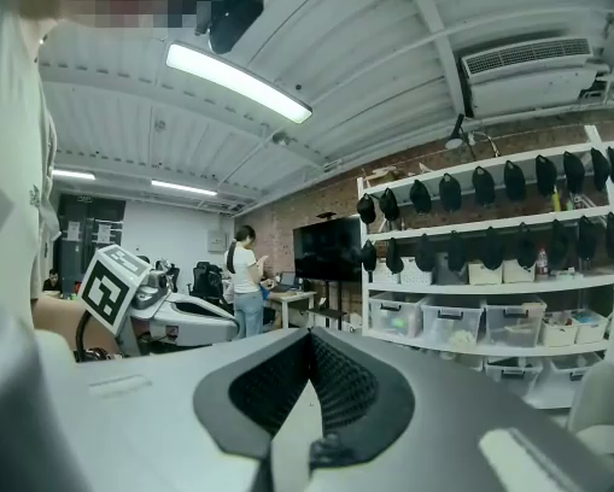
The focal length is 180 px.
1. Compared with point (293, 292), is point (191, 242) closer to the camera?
no
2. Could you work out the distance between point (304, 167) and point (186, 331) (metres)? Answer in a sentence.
Point (186, 331) lies at a distance from point (304, 167) of about 3.22 metres.
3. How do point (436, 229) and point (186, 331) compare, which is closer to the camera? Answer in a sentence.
Looking at point (436, 229) and point (186, 331), the camera sits closer to point (186, 331).
